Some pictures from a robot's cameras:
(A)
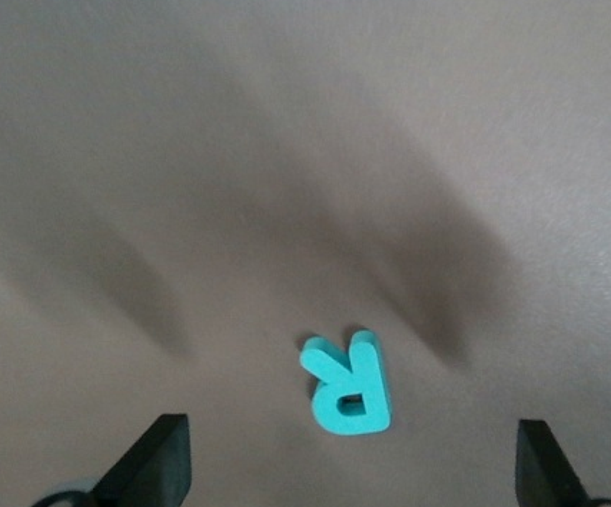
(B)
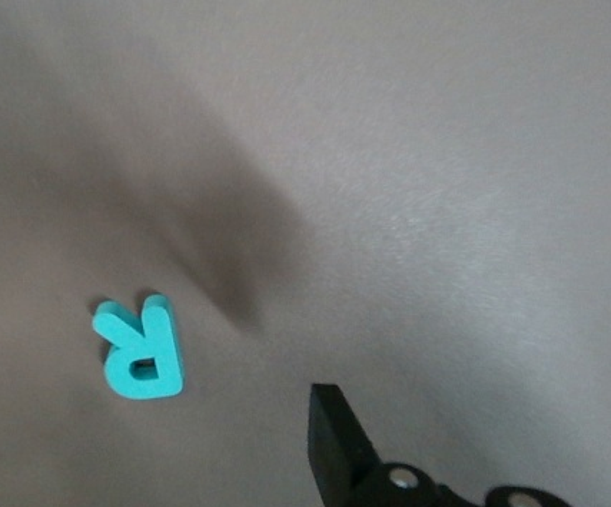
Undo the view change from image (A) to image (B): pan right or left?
Left.
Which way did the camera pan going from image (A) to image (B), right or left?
Right.
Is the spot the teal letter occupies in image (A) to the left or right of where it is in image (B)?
Right.
